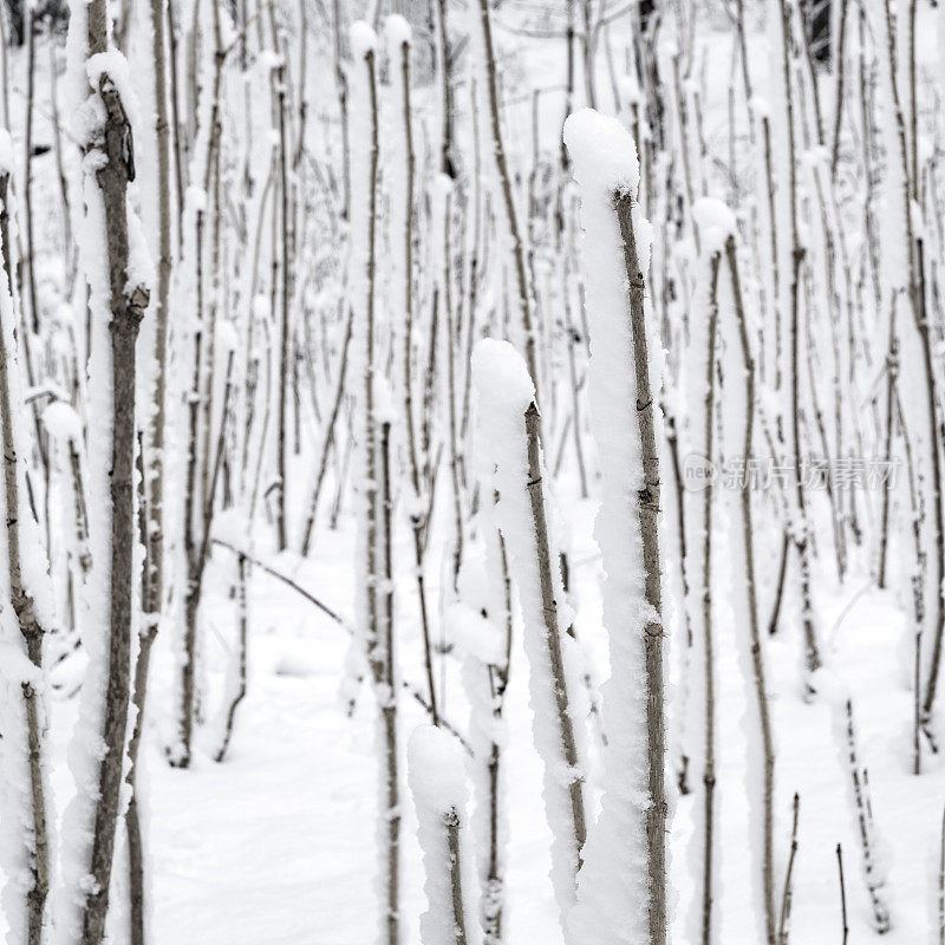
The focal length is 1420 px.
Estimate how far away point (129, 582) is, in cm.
141.2
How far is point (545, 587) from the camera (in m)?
1.34
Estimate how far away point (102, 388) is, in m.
1.38
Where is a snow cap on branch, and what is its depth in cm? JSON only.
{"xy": [601, 152], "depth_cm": 114.5}
